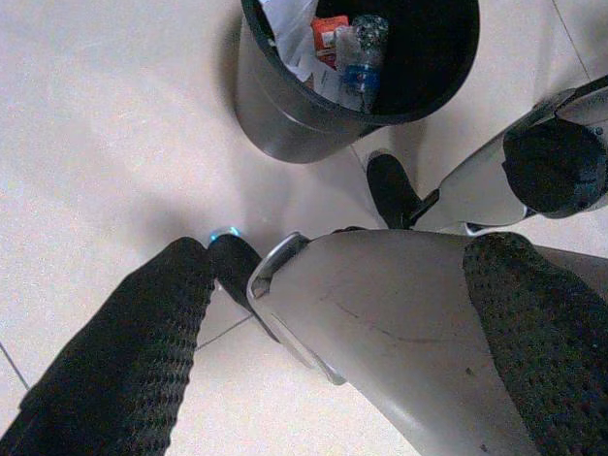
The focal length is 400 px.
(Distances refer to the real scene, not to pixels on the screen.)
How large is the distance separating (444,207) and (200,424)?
438 mm

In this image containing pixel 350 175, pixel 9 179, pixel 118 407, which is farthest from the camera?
pixel 350 175

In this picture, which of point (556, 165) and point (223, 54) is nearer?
point (556, 165)

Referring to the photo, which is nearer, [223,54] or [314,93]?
[314,93]

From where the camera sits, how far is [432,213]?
1.784 ft

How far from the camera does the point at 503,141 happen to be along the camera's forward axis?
1.185ft

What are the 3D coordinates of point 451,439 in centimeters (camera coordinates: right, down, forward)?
(3.7, 5.2, 9.8)

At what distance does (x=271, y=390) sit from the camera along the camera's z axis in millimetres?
568

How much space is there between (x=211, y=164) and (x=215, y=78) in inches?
5.04

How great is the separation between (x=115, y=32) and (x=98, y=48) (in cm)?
3.3

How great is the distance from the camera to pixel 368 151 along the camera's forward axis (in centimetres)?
66.0

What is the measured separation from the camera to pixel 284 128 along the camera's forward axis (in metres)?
0.475

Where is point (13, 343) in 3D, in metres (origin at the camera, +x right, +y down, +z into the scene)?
(-0.363, 0.145, 0.493)

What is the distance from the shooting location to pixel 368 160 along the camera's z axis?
657mm

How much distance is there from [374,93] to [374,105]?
0.053 ft

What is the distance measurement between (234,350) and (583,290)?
53.1cm

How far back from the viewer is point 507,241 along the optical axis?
93mm

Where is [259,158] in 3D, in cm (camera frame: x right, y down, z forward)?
(-6.7, -10.4, 59.2)

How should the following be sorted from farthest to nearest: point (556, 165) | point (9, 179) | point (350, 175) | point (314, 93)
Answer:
point (350, 175) → point (9, 179) → point (314, 93) → point (556, 165)

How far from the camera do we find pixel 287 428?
1.879ft

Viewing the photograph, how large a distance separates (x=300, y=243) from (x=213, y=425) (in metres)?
0.403

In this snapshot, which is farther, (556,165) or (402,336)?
(556,165)

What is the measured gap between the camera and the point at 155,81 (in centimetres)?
55.5
